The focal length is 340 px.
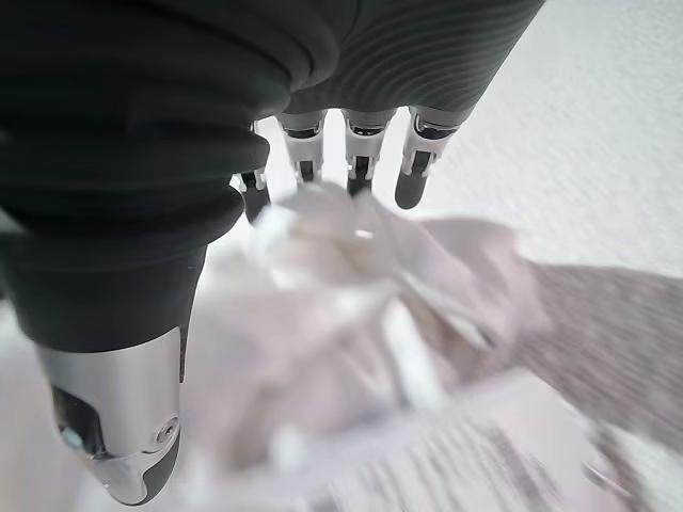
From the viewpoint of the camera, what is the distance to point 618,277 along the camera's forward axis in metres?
0.143

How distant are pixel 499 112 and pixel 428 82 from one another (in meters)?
0.227

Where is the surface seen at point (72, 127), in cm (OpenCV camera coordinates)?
(-3.1, -1.7, 4.2)

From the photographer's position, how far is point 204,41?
4.6 centimetres

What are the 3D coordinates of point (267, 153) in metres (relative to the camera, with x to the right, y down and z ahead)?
(-0.012, -0.025, 0.072)

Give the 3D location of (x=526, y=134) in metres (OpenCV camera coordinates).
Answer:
(0.142, -0.095, 0.239)

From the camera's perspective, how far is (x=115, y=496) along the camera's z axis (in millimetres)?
72

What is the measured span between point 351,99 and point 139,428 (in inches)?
4.00

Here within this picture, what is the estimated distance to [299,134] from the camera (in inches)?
5.31

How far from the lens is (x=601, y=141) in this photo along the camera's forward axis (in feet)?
0.660

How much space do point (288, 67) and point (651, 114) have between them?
245 mm

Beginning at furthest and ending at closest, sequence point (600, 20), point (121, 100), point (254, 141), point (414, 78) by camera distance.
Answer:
1. point (600, 20)
2. point (414, 78)
3. point (254, 141)
4. point (121, 100)

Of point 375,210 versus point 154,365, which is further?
point 375,210

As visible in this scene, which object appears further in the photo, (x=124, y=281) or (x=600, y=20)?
(x=600, y=20)

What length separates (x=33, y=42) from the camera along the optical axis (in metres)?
0.037

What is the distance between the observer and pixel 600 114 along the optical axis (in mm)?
217

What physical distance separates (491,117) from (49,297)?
0.317 m

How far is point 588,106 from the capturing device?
0.747 feet

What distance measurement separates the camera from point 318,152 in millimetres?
147

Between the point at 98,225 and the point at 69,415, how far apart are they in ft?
0.114

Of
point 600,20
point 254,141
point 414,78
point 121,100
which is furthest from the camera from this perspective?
point 600,20

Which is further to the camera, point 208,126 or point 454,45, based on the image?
point 454,45
